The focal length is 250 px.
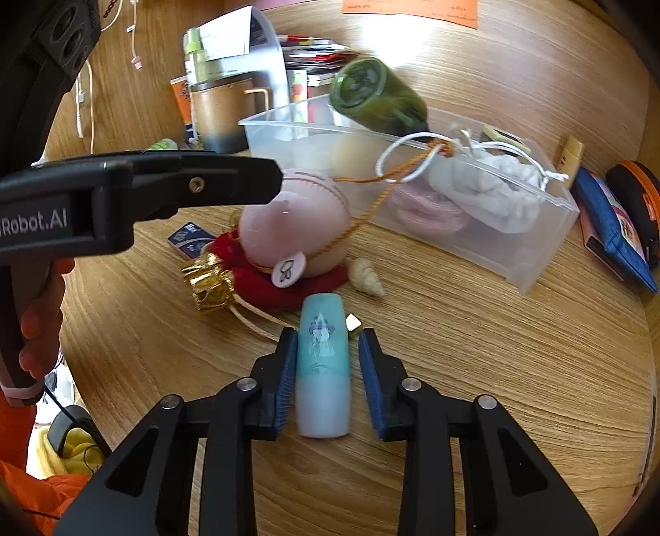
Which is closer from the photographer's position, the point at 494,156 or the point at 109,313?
the point at 494,156

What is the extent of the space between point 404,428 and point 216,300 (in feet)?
0.356

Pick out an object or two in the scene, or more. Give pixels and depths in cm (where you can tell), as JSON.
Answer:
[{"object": "teal tube", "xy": [324, 362], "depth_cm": 10.5}, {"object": "clear box", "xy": [536, 231]}]

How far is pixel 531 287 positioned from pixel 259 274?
7.72 inches

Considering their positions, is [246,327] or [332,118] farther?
[332,118]

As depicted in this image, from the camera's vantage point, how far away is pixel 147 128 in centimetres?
30.7

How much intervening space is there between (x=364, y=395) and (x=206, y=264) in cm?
10.9

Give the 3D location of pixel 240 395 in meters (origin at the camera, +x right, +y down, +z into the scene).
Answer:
(-0.026, 0.037, 0.070)

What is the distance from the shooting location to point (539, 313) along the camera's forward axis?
0.437 ft

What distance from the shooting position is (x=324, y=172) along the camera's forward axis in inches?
7.15

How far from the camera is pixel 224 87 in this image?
237 mm

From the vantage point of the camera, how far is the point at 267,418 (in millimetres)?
66

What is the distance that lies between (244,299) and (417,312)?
9.8cm

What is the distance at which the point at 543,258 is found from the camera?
12.0cm

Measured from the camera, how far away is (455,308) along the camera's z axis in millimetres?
142

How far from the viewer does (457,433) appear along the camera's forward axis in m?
0.063

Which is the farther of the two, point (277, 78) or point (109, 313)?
point (277, 78)

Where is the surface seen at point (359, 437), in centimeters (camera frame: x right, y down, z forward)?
(1.5, 7.3, 9.7)
